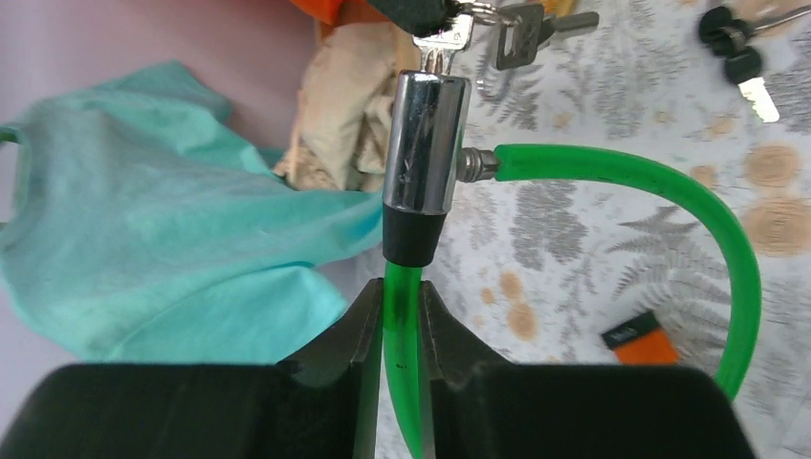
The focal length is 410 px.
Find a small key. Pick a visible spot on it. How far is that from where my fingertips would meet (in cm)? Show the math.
Where the fingertips would meet: pixel (401, 285), depth ≈ 14.9 cm
Small key: pixel (744, 64), depth ≈ 27.6 cm
Ahead = object depth - fingertip depth = 27.6 - 14.9 = 12.7 cm
Right of the fingertips ≈ 23.1 cm
Down from the fingertips ≈ -13.4 cm
Distance = √(ahead² + right² + down²) = √(12.7² + 23.1² + (-13.4)²) = 29.6 cm
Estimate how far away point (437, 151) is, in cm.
11.8
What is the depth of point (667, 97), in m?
0.32
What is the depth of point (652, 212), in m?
0.34
